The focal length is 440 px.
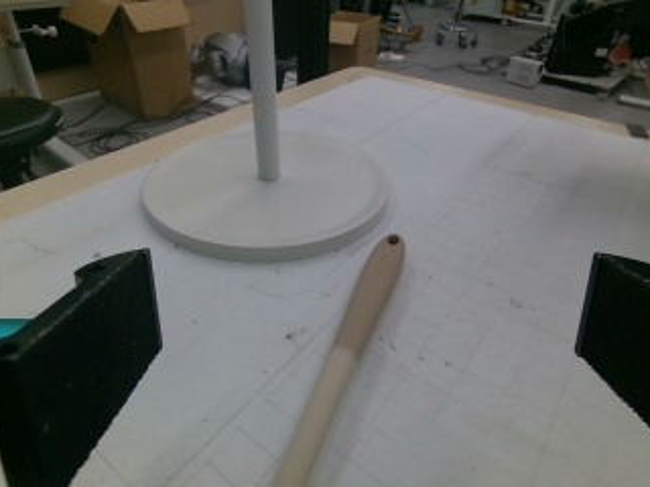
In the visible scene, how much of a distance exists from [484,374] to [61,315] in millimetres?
225

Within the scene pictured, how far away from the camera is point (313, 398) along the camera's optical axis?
20.9 centimetres

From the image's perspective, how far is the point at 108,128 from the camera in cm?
211.0

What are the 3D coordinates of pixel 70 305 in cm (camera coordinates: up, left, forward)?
(-0.9, 3.6, 6.2)

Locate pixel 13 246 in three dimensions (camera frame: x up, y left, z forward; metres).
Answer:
(-0.002, 0.222, 0.311)

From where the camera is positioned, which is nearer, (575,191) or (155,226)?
(155,226)

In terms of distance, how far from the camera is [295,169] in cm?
40.0

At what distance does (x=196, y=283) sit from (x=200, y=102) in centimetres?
228.6

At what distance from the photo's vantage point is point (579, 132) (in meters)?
0.533

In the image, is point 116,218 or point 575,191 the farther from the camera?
point 575,191

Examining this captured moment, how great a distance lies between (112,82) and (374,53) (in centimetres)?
155.5

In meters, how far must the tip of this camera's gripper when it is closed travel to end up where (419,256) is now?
0.215

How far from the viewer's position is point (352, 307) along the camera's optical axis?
25.3 cm

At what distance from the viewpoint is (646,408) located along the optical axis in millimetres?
74

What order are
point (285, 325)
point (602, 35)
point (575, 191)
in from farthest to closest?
point (575, 191), point (602, 35), point (285, 325)

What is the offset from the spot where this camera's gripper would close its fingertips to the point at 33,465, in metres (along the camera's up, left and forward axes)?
(-0.020, 0.045, -0.059)

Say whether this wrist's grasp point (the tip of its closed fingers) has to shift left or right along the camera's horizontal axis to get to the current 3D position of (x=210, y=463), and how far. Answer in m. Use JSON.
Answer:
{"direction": "left", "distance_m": 0.060}

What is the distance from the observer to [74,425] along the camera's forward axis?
6.1 cm

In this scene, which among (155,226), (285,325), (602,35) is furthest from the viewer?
(602,35)

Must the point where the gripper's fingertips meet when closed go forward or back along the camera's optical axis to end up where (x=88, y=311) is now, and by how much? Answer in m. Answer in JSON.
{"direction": "back", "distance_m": 0.049}

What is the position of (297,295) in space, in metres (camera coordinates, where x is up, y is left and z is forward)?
(-0.033, 0.018, 0.282)

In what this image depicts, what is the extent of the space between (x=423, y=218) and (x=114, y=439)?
264 mm

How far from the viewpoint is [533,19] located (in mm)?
3931

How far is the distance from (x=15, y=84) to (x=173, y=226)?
1.893 metres

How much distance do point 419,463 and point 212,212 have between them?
227 mm

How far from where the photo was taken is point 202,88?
248.5 cm

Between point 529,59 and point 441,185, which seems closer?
point 441,185
